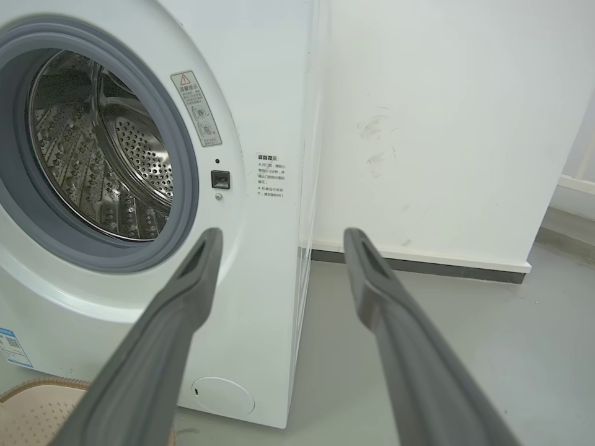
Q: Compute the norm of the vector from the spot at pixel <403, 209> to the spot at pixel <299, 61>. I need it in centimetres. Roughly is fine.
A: 75
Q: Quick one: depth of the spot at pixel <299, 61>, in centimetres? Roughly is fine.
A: 27
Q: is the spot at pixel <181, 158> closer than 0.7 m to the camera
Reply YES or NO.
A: YES
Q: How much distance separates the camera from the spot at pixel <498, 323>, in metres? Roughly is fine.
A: 0.84
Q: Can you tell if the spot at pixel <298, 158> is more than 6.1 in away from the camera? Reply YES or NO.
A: YES
